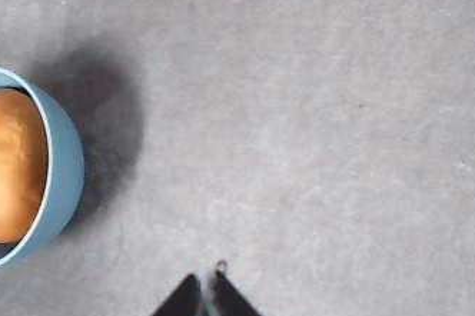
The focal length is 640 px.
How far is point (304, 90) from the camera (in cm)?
34.2
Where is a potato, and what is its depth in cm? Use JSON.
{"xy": [0, 145], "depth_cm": 36.8}
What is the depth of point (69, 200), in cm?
37.5
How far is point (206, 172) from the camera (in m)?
0.37
